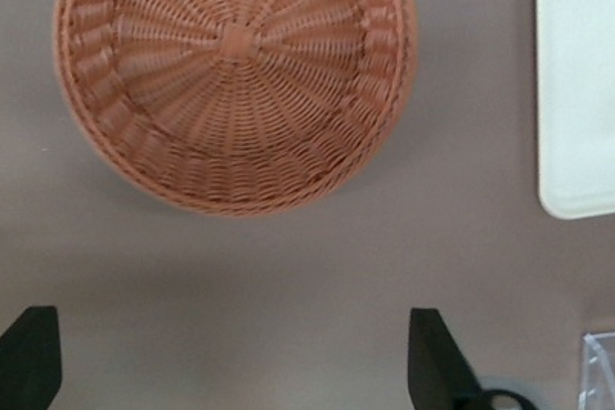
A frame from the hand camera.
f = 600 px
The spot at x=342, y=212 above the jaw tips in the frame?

Yes.

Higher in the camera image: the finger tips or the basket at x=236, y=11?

In the camera image, the basket at x=236, y=11 appears higher than the finger tips.

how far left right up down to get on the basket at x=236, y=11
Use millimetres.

Adjust 26mm left and 91mm up.

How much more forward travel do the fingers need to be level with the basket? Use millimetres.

Around 370mm to go.

